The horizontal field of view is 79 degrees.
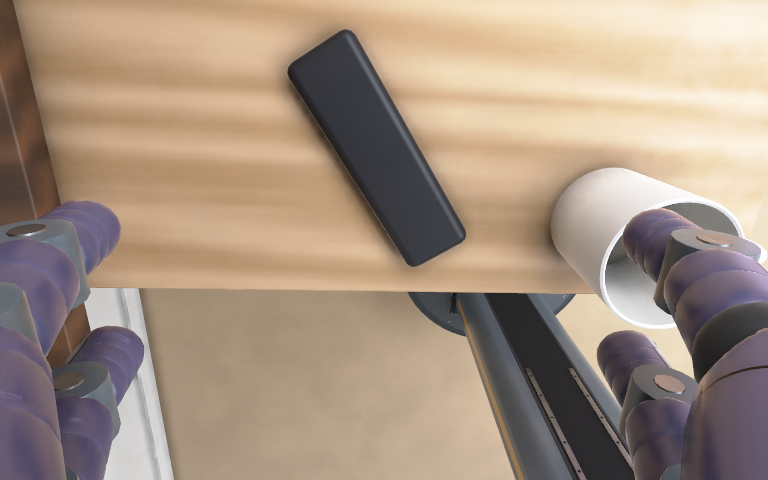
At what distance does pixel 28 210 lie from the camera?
1.090 feet

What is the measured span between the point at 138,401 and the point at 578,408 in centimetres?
158.5

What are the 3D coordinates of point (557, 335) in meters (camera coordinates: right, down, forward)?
(0.420, 0.231, 1.117)

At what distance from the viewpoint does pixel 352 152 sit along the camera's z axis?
0.34 metres

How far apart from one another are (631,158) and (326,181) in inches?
9.38

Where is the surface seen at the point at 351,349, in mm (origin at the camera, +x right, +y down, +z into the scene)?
(-127, 429, 1809)

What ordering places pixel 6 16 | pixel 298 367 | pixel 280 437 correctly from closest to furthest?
pixel 6 16, pixel 298 367, pixel 280 437

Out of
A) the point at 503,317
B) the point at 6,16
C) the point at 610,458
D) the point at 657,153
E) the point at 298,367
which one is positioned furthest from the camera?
the point at 298,367

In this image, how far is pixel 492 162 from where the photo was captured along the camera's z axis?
1.174 ft

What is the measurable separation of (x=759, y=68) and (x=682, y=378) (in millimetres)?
322

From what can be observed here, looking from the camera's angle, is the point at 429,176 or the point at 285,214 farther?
the point at 285,214

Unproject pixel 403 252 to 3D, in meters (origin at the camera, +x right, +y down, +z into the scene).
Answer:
(0.015, 0.010, 0.365)

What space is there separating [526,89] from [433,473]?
2.07 metres

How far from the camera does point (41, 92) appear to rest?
0.33 metres

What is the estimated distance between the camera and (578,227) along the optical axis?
1.061 feet

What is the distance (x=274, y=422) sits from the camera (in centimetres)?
193.0

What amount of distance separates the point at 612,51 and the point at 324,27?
0.21m

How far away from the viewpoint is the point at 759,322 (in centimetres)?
7.9

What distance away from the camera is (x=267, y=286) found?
0.39m

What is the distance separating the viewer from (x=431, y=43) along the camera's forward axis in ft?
1.07

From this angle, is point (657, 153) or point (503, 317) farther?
point (503, 317)

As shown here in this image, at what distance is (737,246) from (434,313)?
136.9cm
